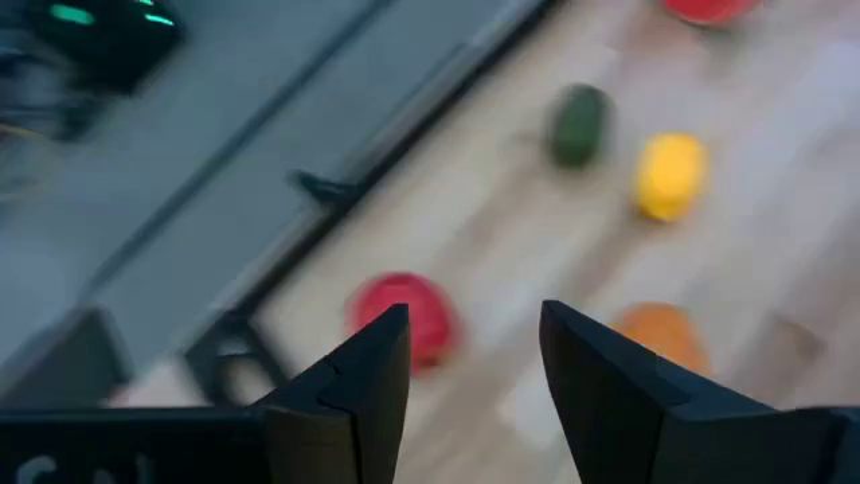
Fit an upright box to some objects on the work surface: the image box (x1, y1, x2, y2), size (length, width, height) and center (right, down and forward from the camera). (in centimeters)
- yellow toy object: [636, 133, 708, 222], [6.3, 4.5, 4.4], [18.4, -4.4, 33.5] cm
- dark green oval object: [550, 85, 609, 168], [6.6, 3.9, 4.6], [12.9, -9.1, 37.4] cm

